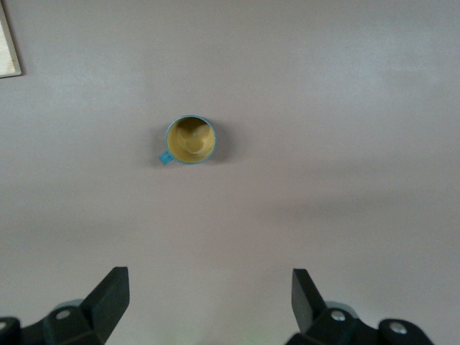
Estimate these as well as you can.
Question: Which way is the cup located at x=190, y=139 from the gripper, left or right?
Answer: left

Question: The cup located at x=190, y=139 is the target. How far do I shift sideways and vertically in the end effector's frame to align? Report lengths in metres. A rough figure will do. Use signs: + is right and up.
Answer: [-0.07, 0.08]

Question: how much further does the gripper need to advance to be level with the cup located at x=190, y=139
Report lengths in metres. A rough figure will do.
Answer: 0.39

